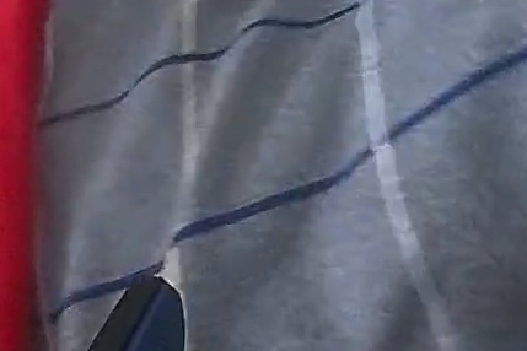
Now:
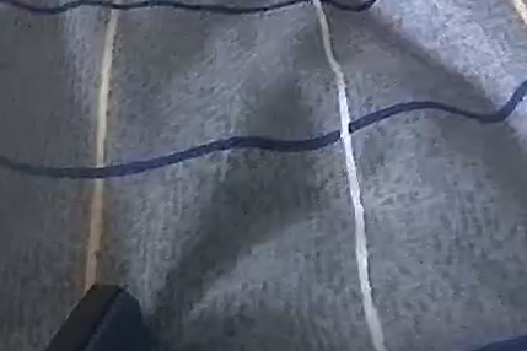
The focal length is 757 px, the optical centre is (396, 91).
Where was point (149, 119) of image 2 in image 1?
out of view
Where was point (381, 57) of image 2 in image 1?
out of view
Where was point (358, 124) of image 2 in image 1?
out of view
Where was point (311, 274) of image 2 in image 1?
out of view
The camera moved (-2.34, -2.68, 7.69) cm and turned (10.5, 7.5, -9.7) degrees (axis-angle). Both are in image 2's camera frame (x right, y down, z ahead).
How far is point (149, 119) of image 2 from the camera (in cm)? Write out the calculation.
In image 1: out of view, so can't triangulate
Depth ≈ 13.6 cm
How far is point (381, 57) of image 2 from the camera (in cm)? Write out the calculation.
In image 1: out of view, so can't triangulate
Depth ≈ 15.4 cm
